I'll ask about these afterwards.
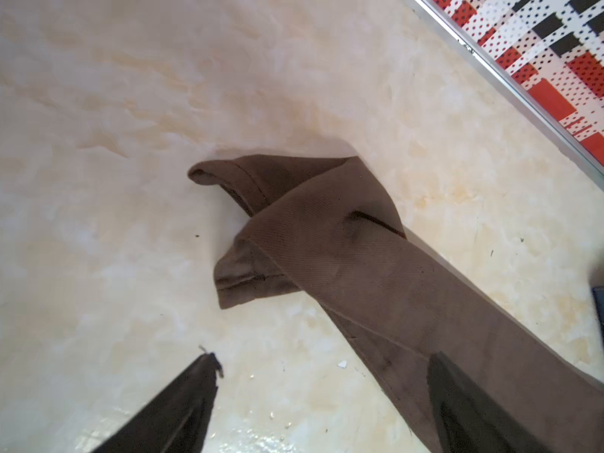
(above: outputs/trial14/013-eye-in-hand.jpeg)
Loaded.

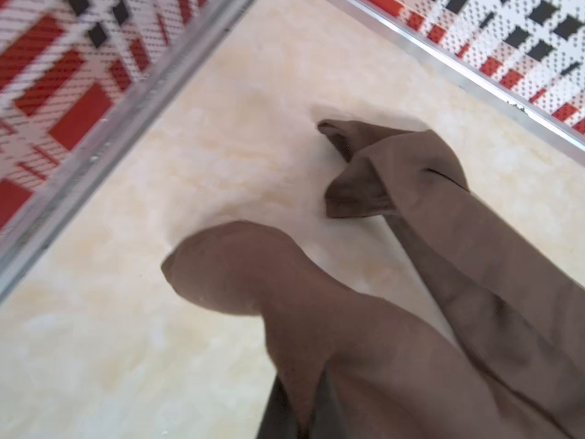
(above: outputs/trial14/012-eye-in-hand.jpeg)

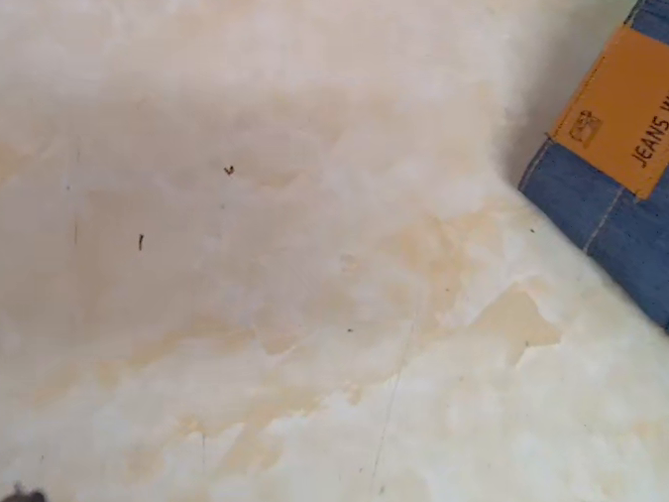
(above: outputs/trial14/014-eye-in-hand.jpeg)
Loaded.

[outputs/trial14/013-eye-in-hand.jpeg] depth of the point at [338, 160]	8.4 inches
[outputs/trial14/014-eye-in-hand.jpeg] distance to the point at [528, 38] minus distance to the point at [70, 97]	2.9 inches
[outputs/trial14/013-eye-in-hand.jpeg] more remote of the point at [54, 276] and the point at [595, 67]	The point at [595, 67]
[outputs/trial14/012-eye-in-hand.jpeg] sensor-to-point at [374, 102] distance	13.2 inches
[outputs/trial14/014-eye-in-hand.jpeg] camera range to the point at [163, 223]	11.2 inches
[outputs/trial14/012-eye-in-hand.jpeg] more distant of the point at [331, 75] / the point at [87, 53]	The point at [331, 75]
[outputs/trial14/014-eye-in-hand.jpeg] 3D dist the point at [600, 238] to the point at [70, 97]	9.8 inches
